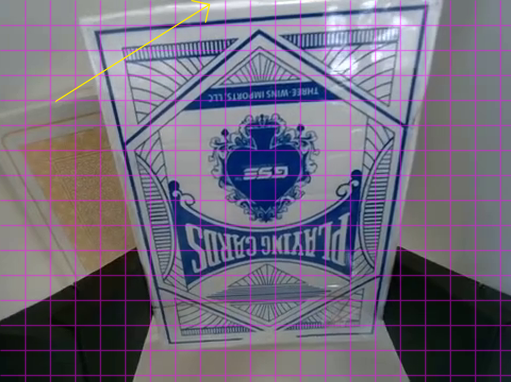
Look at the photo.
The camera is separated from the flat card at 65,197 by 12 centimeters.
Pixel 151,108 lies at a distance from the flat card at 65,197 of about 7 centimeters.
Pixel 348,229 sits 8 centimeters from the camera.
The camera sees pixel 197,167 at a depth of 8 centimeters.
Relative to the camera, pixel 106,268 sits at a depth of 8 centimeters.
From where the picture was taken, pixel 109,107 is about 7 centimeters away.
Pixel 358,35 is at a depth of 7 centimeters.
